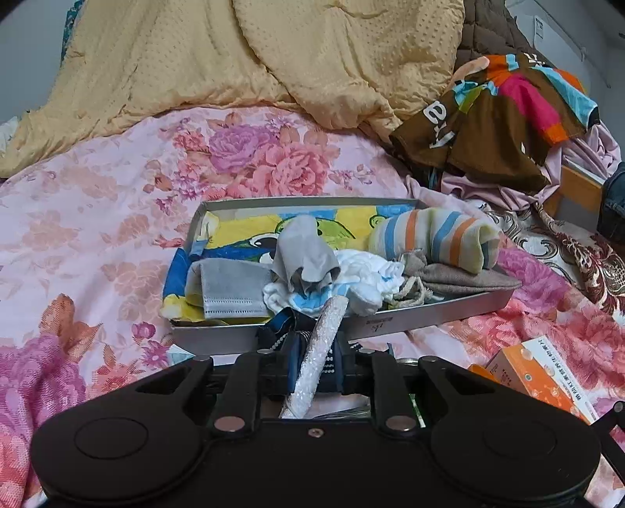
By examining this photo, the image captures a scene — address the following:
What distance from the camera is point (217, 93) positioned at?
0.509 metres

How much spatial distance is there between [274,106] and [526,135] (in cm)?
53.0

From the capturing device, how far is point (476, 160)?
0.449 metres

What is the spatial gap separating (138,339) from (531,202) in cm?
60.4

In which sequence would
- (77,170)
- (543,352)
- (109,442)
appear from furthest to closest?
(77,170)
(543,352)
(109,442)

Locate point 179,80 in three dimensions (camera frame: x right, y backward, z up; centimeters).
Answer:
(-30.3, -49.5, 41.8)

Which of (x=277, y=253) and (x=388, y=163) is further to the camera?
(x=388, y=163)

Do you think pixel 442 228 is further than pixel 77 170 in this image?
No

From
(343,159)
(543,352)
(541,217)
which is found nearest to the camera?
(543,352)

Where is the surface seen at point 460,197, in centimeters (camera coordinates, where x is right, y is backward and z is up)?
(27.9, -50.6, 13.8)

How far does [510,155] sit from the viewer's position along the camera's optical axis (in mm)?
407

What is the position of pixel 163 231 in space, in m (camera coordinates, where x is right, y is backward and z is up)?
(-0.200, -0.344, 0.050)

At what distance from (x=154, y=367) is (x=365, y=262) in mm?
212

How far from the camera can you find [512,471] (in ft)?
0.121

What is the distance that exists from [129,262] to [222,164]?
27.2 cm

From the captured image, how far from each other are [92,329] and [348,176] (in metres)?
0.481

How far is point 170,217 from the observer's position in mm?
372

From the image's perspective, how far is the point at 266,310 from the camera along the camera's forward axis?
0.809 feet

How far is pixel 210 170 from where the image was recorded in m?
0.461

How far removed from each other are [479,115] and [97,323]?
66.7cm

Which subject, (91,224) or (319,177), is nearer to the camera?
(91,224)

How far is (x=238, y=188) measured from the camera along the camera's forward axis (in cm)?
46.2

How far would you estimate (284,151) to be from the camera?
52.3 centimetres
